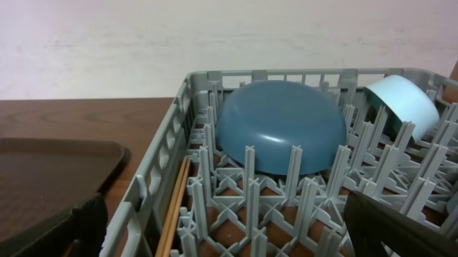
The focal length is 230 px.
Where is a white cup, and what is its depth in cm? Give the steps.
Location: (393, 91)
Edges: (382, 80), (427, 131)
Size in the image = sqrt((427 - 382)^2 + (131 - 80)^2) = 68 px
Physical size: about 9.6 cm
Distance = focal length * physical size / size in the image = 230 * 9.6 / 68 = 32.5 cm
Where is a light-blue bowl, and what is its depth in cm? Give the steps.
Location: (279, 115)
Edges: (216, 127), (345, 127)
Size in the image = 345 - 216 = 129 px
Physical size: about 17.7 cm
Distance = focal length * physical size / size in the image = 230 * 17.7 / 129 = 31.6 cm
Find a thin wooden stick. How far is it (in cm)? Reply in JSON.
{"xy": [166, 228], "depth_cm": 25.0}
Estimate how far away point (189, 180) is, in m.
0.327
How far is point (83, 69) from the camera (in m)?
0.585
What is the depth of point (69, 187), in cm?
33.6
